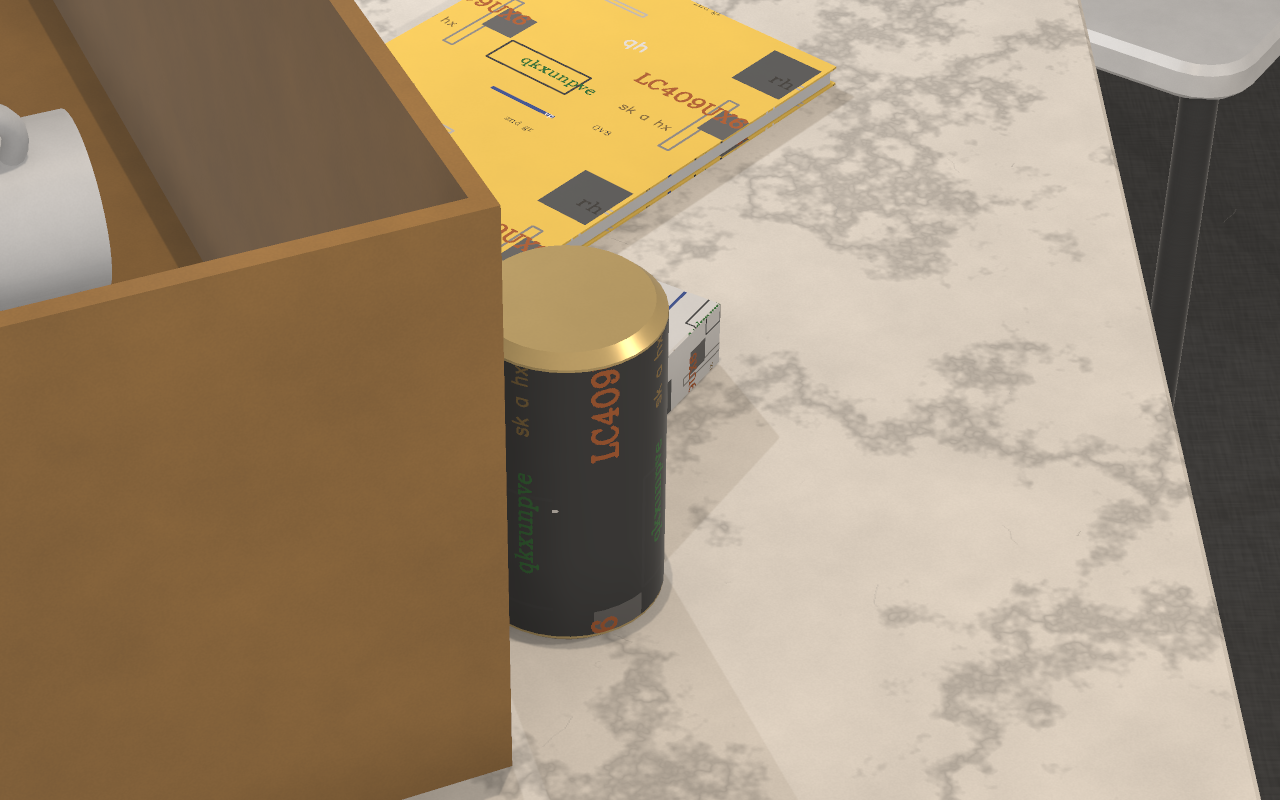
How far is pixel (x=221, y=237) from where the picture was taken in cm? No need to be exact. Number only.
119
Depth reading at the can at (x=583, y=439) in cm? No need to be exact. Number only.
101
distance from camera to pixel (x=488, y=767) in cm? No need to be exact. Number only.
102
In three-dimensional space, how far apart are the can at (x=583, y=439) and pixel (x=833, y=188) in cm? No need to be exact. Number only.
30
Tell me how far into the scene pixel (x=51, y=56) sits, measured from the camera. Measure in cm. No need to be exact. Number only.
135
